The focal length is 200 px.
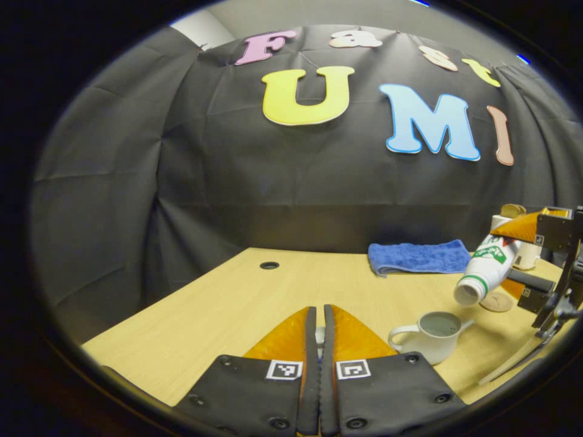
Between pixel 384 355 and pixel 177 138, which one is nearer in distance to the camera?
pixel 384 355

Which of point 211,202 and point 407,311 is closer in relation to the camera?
point 407,311

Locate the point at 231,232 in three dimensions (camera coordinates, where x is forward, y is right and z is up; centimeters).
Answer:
(73.8, -23.9, -6.3)

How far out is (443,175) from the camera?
1.602 feet

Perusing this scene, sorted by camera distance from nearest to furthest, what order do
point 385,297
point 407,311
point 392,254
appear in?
point 407,311, point 385,297, point 392,254

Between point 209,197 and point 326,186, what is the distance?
43.5cm

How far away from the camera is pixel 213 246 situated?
74.5cm

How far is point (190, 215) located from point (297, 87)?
70.2 cm

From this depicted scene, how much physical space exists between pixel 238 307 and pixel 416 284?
16.25 inches

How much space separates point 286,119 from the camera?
0.583m

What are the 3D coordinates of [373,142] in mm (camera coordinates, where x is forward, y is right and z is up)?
(543, 259, 287)

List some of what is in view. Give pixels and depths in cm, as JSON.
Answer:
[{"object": "teapot", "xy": [432, 335], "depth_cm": 13.1}, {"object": "wooden table", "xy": [243, 303], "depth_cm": 34.7}]

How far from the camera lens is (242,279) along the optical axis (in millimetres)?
464

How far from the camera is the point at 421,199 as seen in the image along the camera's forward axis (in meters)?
0.531

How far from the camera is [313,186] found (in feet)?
2.020

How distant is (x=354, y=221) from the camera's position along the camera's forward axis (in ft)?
2.024

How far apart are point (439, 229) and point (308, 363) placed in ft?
2.301

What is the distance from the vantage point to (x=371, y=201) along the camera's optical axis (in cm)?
58.1
